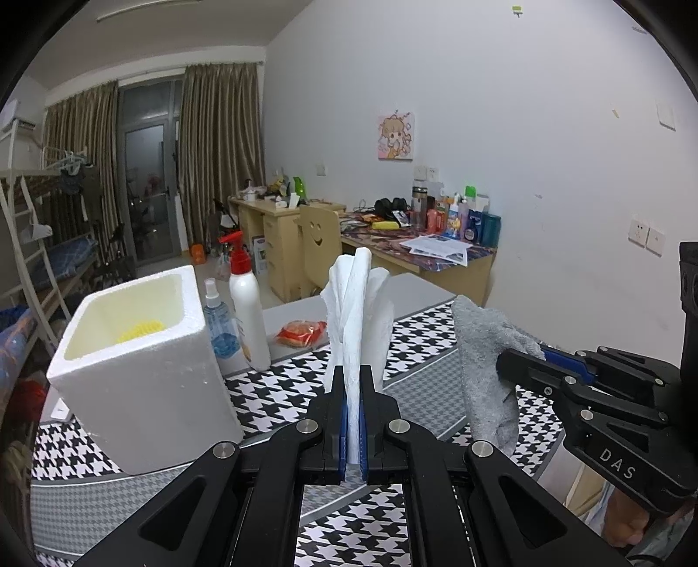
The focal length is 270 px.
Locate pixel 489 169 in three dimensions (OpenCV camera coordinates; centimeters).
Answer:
(63.8, -61.7, 100.2)

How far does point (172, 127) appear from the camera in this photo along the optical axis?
2390mm

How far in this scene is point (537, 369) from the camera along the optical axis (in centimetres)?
11.8

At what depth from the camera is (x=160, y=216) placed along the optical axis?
2.849 meters

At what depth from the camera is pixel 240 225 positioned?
271.2 centimetres

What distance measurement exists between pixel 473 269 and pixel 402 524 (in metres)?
1.016

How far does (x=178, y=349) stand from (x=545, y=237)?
4.039ft

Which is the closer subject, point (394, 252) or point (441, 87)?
point (394, 252)

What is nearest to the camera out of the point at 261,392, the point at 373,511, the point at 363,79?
the point at 373,511

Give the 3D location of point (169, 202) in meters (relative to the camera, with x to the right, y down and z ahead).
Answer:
(-2.452, -1.370, 2.838)

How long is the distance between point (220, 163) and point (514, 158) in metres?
3.403

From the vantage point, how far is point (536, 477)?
0.669ft

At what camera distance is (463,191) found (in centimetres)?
115.9

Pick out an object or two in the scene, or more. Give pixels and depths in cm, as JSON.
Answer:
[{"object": "blue spray bottle", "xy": [219, 325], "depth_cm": 37.3}, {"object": "open white foam box", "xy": [144, 371], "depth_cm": 16.3}, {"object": "folded white paper towel", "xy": [357, 314], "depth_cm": 12.5}, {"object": "desk", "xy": [279, 388], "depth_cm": 34.7}]

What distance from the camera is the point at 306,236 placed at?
1.323m

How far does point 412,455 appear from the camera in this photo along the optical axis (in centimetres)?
6.7

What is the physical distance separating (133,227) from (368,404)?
4060mm

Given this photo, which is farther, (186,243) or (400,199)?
(186,243)
